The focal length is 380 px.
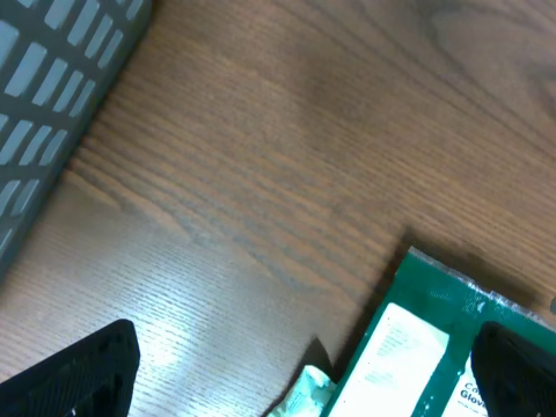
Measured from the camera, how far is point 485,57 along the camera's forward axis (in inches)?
12.09

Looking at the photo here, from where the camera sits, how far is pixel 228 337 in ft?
1.015

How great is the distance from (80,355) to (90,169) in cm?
25.6

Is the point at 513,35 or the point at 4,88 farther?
the point at 513,35

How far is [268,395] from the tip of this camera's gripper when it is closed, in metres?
0.249

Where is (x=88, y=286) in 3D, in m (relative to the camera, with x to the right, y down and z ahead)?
(-0.149, 0.062, 0.305)

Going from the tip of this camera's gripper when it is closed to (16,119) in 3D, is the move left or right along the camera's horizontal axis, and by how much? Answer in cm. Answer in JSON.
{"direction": "left", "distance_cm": 13.6}

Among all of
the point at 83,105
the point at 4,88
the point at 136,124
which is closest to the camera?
the point at 4,88

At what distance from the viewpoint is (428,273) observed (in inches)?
11.04

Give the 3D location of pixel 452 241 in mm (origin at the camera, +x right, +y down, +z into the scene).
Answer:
(149, 28, 311)

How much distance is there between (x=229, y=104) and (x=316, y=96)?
2.76 inches

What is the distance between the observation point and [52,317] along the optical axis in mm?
305

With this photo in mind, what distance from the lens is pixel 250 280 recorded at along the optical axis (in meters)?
0.308

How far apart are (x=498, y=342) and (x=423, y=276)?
0.693 feet

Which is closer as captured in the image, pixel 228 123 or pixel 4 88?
pixel 4 88

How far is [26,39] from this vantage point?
0.564 ft

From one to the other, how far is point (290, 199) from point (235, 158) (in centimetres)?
5.5

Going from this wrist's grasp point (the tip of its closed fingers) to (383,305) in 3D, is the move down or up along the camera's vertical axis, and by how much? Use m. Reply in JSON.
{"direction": "down", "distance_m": 0.040}

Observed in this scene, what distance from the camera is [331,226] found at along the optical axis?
1.011 ft

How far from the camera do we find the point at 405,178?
1.012ft

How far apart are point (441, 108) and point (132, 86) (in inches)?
9.90

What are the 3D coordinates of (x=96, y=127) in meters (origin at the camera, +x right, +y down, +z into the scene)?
(-0.140, -0.063, 0.301)

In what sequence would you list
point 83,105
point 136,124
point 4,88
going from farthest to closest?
point 136,124 > point 83,105 > point 4,88

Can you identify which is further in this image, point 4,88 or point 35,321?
point 35,321

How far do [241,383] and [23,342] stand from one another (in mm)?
173

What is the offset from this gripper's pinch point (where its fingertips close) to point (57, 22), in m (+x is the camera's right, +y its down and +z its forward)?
(-0.110, -0.122, 0.088)

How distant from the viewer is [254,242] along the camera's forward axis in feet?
1.007
